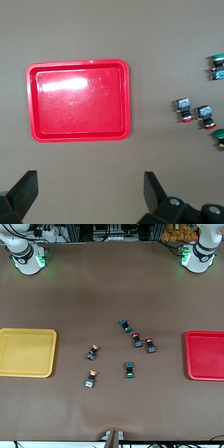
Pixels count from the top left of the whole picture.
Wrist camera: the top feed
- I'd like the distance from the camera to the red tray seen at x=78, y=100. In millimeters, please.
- Roughly 617 millimeters from the viewpoint.
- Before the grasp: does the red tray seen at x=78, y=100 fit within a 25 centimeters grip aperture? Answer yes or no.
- No.
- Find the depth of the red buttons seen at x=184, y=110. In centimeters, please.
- Estimated at 58.6 centimeters.
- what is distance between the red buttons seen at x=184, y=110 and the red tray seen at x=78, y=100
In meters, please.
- I get 0.351 meters.
